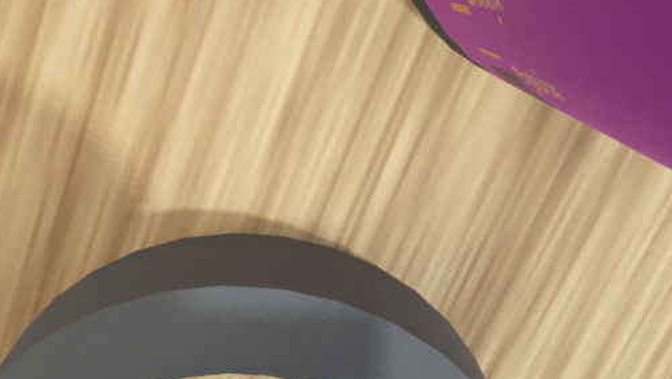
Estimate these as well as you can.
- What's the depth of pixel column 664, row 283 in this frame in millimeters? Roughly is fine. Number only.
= 146
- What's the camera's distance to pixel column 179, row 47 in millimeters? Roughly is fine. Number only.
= 127
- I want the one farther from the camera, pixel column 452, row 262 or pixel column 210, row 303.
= pixel column 452, row 262
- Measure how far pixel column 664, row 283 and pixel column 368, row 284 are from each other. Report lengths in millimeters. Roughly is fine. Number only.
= 59
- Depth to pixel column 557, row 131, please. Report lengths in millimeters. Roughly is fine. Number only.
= 136
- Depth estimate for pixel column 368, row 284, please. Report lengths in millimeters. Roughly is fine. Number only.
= 129
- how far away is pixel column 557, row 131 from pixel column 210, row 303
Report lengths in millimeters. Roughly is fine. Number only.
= 68
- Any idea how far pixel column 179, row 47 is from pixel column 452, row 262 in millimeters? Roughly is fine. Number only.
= 63
